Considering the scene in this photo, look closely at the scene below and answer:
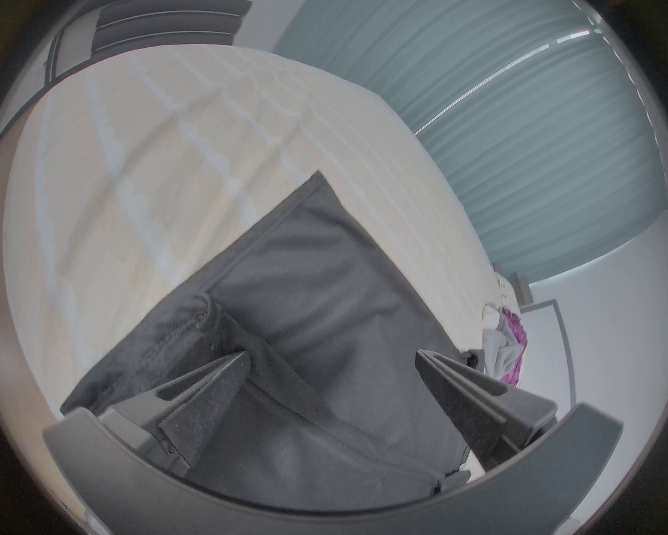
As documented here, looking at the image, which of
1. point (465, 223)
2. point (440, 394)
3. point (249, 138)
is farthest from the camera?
point (465, 223)

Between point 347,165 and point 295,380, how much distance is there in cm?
27.1

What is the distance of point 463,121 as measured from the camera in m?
0.861

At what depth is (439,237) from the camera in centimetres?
39.9

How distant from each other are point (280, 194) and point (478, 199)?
1.592 m

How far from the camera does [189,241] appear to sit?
0.102 meters

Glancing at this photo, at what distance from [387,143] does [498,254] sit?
159.8 centimetres

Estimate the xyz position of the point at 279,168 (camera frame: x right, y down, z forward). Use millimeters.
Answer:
(-56, -103, 169)

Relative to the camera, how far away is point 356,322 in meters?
0.157

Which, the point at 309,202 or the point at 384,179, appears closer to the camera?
the point at 309,202

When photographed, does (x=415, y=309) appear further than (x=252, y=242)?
Yes

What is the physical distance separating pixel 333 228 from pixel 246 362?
136 mm

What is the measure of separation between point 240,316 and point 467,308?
0.485m

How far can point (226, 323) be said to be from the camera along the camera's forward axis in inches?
3.83

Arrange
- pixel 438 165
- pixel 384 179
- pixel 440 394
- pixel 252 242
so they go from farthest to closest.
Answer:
pixel 438 165 → pixel 384 179 → pixel 252 242 → pixel 440 394

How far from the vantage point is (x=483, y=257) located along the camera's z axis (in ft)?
2.954

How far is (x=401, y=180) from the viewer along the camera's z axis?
1.210 ft

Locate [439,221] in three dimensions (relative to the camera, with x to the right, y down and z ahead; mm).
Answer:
(298, -131, 453)

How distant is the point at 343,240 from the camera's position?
0.180m

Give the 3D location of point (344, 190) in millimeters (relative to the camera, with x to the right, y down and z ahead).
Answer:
(14, -99, 220)

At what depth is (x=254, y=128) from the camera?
0.165m

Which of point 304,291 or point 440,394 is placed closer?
point 440,394

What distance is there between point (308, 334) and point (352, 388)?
0.062 metres
